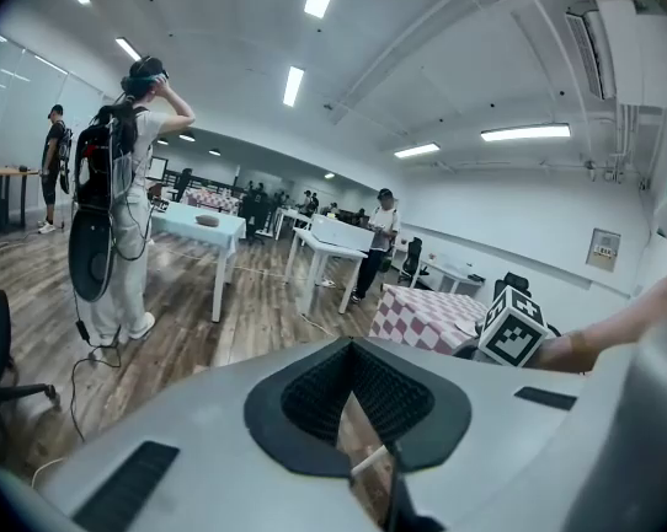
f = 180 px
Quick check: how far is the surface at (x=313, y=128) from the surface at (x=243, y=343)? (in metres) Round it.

4.64 metres

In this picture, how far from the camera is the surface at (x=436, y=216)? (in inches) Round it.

161 inches

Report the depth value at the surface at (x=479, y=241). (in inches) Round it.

119 inches

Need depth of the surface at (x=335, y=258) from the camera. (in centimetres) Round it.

462 centimetres

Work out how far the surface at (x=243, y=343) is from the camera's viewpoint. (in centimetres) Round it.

129 centimetres

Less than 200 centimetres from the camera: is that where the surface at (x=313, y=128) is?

no

